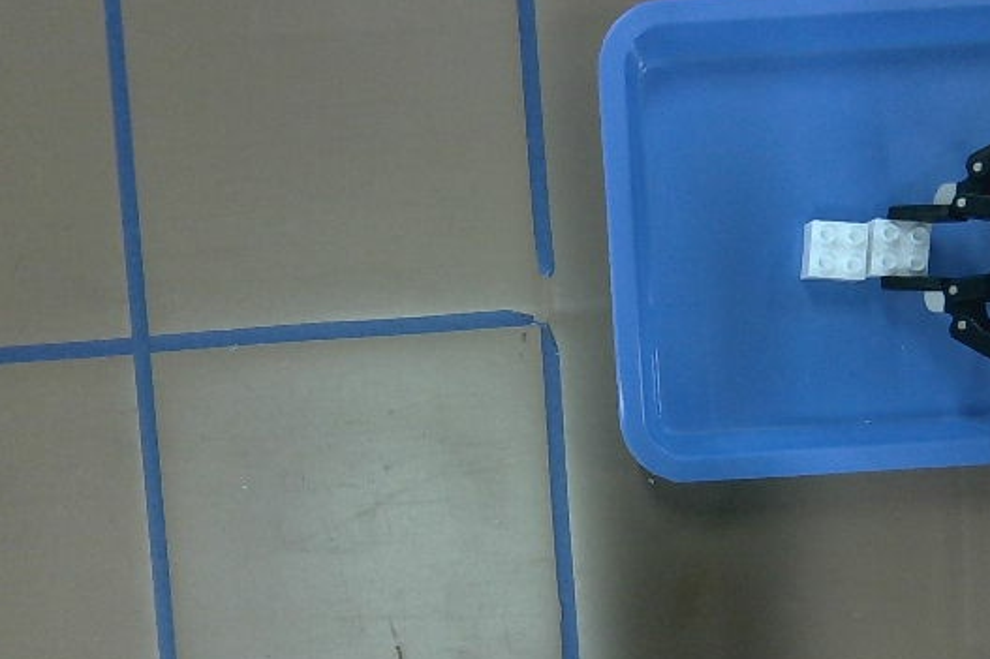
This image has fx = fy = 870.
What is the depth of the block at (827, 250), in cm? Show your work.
Physical span ≈ 3.5 cm
Edge pixels: (805, 249), (867, 252)
Apparent span = √((867 - 805)² + (252 - 249)²) = 62 px
Distance from the camera = focal length × physical span / apparent span = 870 × 3.5 / 62 = 49.1 cm
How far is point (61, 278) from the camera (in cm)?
51.4
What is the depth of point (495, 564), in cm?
51.9
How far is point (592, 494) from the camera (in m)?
0.516
